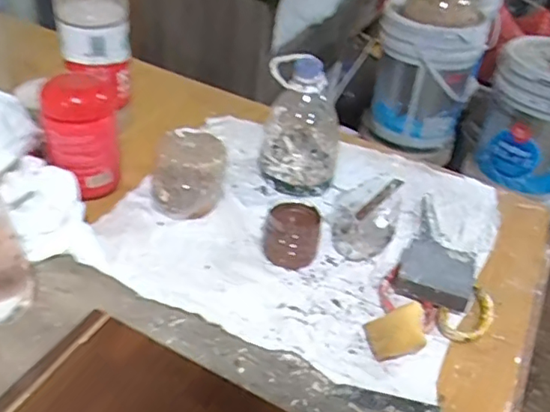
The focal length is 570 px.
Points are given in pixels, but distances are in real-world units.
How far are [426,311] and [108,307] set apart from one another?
32.9 centimetres

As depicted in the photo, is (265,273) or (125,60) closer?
(265,273)

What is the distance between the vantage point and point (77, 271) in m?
0.59

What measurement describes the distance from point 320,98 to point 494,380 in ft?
1.29

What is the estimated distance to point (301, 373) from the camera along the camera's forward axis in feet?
1.71

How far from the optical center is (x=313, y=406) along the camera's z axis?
1.631 feet

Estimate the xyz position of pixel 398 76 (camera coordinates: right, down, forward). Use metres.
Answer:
(0.422, -0.442, 1.940)

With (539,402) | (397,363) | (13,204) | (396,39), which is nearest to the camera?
(397,363)

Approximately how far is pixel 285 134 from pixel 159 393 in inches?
14.87

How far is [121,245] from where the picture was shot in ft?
2.10

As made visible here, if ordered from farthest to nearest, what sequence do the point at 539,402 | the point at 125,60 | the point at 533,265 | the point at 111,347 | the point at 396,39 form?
the point at 396,39 → the point at 539,402 → the point at 125,60 → the point at 533,265 → the point at 111,347

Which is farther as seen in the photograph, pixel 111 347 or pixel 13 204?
pixel 13 204

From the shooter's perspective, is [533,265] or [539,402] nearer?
[533,265]

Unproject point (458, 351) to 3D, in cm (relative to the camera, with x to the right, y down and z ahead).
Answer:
(18.2, 14.5, 56.5)

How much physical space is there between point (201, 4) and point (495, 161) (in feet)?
3.10

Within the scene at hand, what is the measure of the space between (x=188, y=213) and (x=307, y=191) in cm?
16.4

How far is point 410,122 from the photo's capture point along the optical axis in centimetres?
189.4

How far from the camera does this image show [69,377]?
18.08 inches

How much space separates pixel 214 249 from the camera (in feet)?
2.14

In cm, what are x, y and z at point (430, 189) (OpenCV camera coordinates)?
(21.3, -2.2, 77.7)

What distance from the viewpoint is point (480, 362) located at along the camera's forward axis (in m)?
0.56

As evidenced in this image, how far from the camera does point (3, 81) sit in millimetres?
760

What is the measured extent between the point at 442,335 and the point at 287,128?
314 mm
